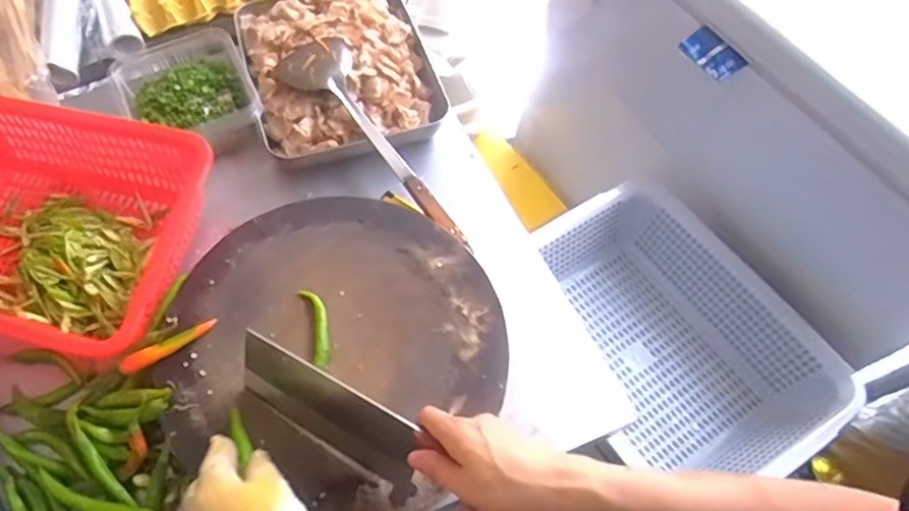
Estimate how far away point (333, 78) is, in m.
0.717
